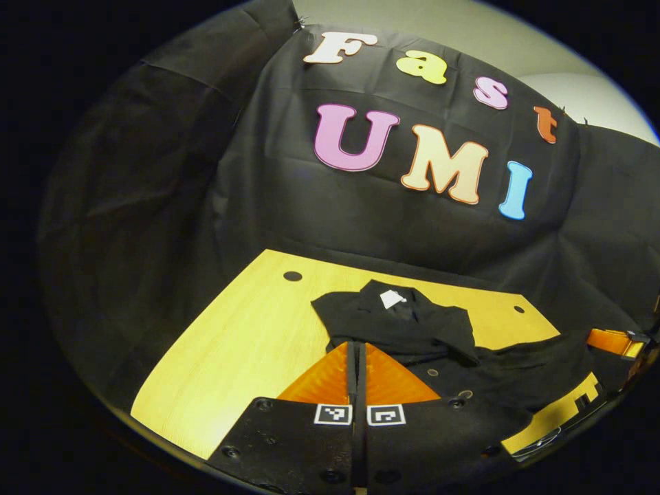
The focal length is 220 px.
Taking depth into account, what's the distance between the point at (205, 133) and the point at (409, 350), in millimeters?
848 mm
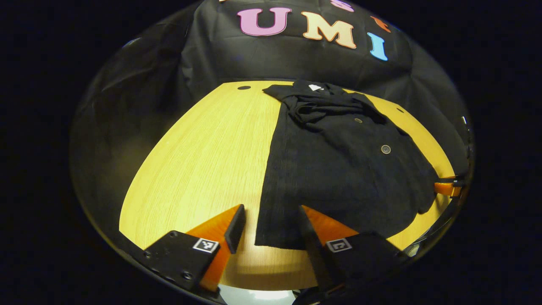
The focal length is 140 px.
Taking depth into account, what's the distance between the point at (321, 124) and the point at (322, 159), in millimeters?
90 mm
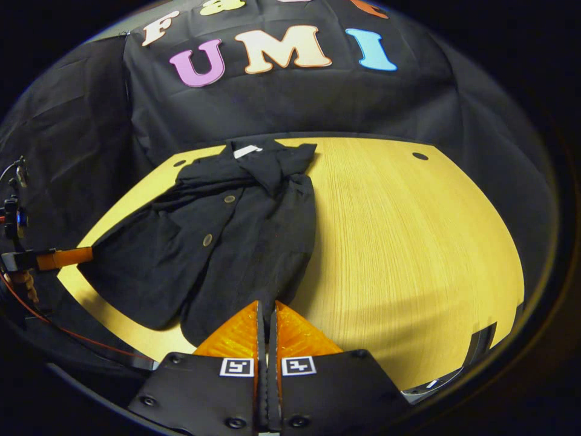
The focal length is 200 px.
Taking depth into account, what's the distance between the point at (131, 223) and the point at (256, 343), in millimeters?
371 mm
